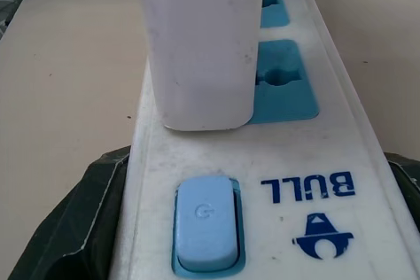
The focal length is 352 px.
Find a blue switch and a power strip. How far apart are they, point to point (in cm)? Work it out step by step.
Blue switch: pixel (203, 222), depth ≈ 6.4 cm
Power strip: pixel (296, 134), depth ≈ 7.8 cm
Gap in the image plane ≈ 2.6 cm
Depth gap = 7.8 - 6.4 = 1.4 cm
Total distance = √(gap in the image plane² + depth gap²) = √(2.6² + 1.4²) = 3.0 cm
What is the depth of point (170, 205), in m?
0.069
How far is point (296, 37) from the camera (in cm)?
10.2
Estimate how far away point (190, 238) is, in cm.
6.3
